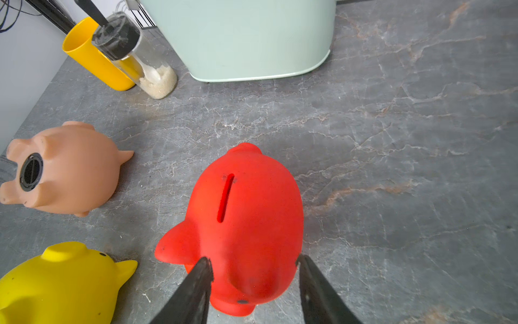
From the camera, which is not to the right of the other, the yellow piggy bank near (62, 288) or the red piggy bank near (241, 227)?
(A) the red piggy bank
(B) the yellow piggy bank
(B) the yellow piggy bank
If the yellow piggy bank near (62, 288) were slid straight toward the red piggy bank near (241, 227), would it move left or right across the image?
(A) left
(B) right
(B) right
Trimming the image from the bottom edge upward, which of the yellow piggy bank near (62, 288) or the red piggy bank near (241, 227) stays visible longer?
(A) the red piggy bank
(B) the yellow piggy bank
(A) the red piggy bank
